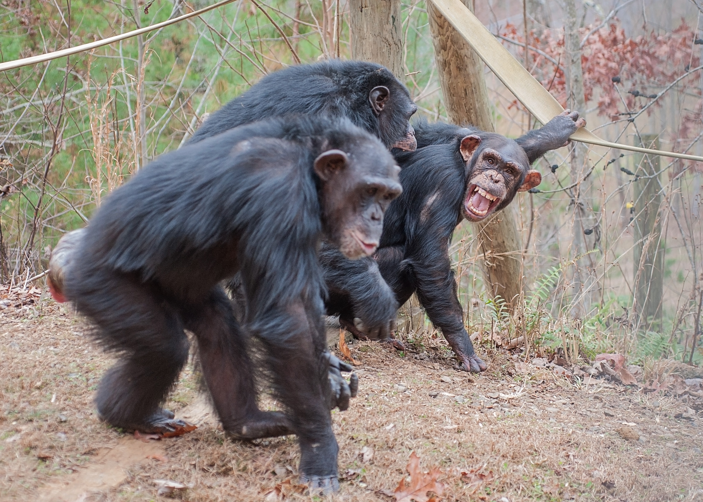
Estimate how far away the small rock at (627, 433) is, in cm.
459.4
